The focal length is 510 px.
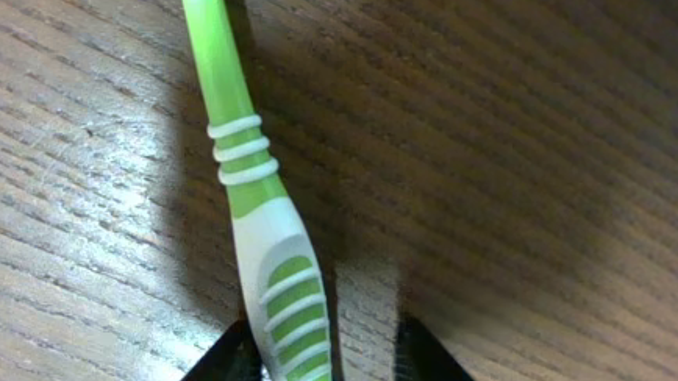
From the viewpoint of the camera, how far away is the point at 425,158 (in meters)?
0.087

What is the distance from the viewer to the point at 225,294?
0.094 metres

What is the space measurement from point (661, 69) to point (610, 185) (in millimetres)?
21

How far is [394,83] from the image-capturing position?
8.2cm

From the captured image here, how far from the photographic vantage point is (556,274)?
9.8cm

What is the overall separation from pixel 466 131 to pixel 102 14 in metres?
0.061

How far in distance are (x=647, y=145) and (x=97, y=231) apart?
9.7cm

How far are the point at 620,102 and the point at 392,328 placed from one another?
57mm

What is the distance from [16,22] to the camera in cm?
7.4

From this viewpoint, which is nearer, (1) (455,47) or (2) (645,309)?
(1) (455,47)

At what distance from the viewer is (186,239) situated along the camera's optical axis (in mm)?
90

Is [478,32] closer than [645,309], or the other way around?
[478,32]

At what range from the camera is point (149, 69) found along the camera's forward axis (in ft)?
0.258

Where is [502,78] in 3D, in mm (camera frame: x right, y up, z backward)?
(27, 18, -84)

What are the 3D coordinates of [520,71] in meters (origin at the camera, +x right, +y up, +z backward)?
(0.030, 0.020, -0.083)

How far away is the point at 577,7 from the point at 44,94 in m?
0.086

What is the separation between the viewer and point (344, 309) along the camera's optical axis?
0.319ft

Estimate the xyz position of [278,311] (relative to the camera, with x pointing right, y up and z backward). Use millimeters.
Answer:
(-10, -20, -86)

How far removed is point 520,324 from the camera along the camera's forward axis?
0.332 feet
